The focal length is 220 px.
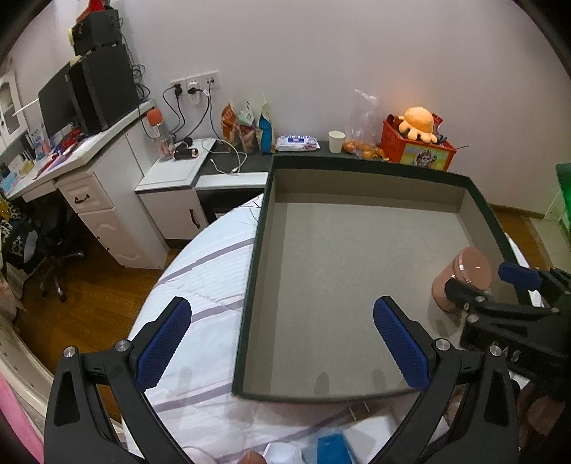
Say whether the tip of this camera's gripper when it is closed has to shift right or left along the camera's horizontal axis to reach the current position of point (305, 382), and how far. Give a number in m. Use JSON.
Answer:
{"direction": "right", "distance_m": 0.020}

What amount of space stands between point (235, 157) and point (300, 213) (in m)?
0.786

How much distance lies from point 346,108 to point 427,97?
442mm

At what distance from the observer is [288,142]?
954mm

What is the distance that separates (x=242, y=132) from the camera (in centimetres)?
88.3

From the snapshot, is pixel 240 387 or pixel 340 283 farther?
pixel 340 283

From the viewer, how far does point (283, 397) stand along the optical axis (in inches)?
3.87

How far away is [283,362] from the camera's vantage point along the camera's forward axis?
0.155 metres

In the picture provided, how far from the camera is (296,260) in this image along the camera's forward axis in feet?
0.713

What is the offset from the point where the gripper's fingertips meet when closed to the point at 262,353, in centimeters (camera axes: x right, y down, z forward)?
(-1.4, 6.1, 3.0)

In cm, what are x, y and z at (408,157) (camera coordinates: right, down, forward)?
(55.8, -33.4, 79.8)

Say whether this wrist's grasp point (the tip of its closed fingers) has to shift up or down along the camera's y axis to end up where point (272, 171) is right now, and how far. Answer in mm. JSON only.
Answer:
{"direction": "up", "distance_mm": 105}

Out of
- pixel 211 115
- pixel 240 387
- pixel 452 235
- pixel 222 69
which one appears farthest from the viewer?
pixel 211 115

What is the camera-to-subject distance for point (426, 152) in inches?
29.76

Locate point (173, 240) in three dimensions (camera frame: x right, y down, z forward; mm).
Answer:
(-572, 30, 1089)

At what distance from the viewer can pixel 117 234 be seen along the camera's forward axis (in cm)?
81.8

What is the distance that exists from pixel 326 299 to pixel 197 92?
104.4cm

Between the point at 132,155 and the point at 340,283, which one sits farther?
the point at 132,155

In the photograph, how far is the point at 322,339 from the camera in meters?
0.165

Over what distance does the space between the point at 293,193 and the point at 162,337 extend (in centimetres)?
22.7

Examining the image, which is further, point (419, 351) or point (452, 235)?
point (452, 235)

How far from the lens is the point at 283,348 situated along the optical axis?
6.39 inches

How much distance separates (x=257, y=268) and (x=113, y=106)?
3.237 ft

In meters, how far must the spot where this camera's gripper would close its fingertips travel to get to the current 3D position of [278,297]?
0.066

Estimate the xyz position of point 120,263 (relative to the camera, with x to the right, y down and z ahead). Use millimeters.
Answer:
(-927, 166, 1021)

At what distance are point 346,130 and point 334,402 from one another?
3.425 ft

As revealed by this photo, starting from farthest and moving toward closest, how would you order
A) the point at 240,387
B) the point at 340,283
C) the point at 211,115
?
the point at 211,115
the point at 340,283
the point at 240,387
